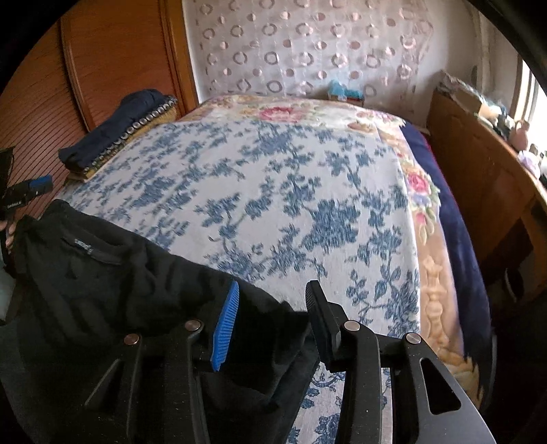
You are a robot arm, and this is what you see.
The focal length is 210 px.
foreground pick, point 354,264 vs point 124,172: point 354,264
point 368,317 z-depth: 185 mm
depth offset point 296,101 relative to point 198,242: 911 mm
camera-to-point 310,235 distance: 253 mm
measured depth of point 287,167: 336 mm
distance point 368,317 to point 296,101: 1361 mm
